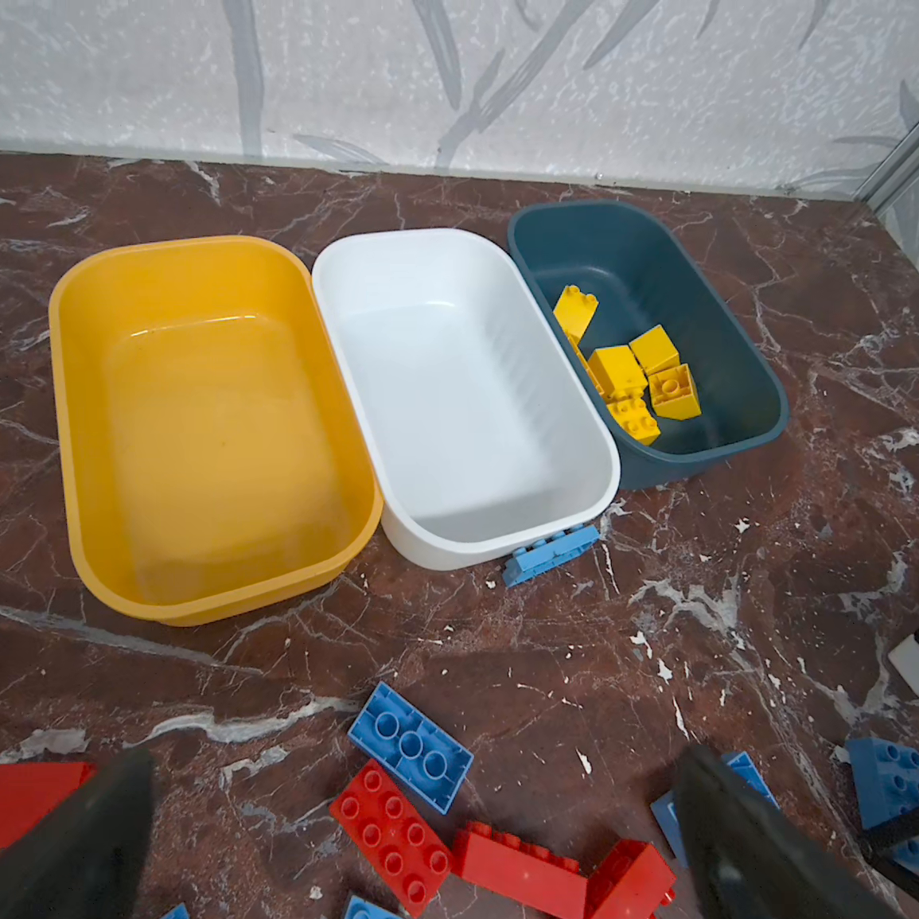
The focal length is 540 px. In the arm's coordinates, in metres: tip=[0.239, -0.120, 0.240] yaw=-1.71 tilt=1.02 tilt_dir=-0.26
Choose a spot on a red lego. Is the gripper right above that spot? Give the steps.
Red lego: at (375, 813)
Where the gripper would land: (331, 808)
Error right in the image: about 0.023 m
Error up in the image: about -0.003 m
Image right, in the arm's axes = (cos(yaw), sin(yaw)) = (cos(-1.71), sin(-1.71)) = (-0.139, -0.990)
Image up, in the arm's axes = (-sin(yaw), cos(yaw)) = (0.990, -0.139)
Move = error right * image right + error up * image up = 0.023 * (-0.139, -0.990) + (-0.003) * (0.990, -0.139) = (-0.006, -0.022) m
Goal = tip + move = (0.239, -0.120) + (-0.006, -0.022) = (0.233, -0.142) m
Length of the move = sqrt((-0.006)^2 + (-0.022)^2) = 0.023 m
Lined up (within 0.02 m)? 0.023 >= 0.02, so no
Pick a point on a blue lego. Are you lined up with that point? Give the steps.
Blue lego: at (423, 757)
Where the gripper would land: (331, 808)
Error right in the image: about 0.049 m
Error up in the image: about 0.022 m
Image right, in the arm's axes = (cos(yaw), sin(yaw)) = (cos(-1.71), sin(-1.71)) = (-0.139, -0.990)
Image up, in the arm's axes = (-sin(yaw), cos(yaw)) = (0.990, -0.139)
Move = error right * image right + error up * image up = 0.049 * (-0.139, -0.990) + 0.022 * (0.990, -0.139) = (0.015, -0.052) m
Goal = tip + move = (0.239, -0.120) + (0.015, -0.052) = (0.254, -0.172) m
Length of the move = sqrt(0.015^2 + (-0.052)^2) = 0.054 m
Lined up (within 0.02 m)? 0.054 >= 0.02, so no
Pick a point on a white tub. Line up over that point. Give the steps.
White tub: at (497, 465)
Where the gripper would land: (331, 808)
Error right in the image: about 0.111 m
Error up in the image: about 0.209 m
Image right, in the arm's axes = (cos(yaw), sin(yaw)) = (cos(-1.71), sin(-1.71)) = (-0.139, -0.990)
Image up, in the arm's axes = (-sin(yaw), cos(yaw)) = (0.990, -0.139)
Move = error right * image right + error up * image up = 0.111 * (-0.139, -0.990) + 0.209 * (0.990, -0.139) = (0.191, -0.139) m
Goal = tip + move = (0.239, -0.120) + (0.191, -0.139) = (0.430, -0.259) m
Length of the move = sqrt(0.191^2 + (-0.139)^2) = 0.236 m
Already lined up (within 0.02 m)? 0.236 >= 0.02, so no
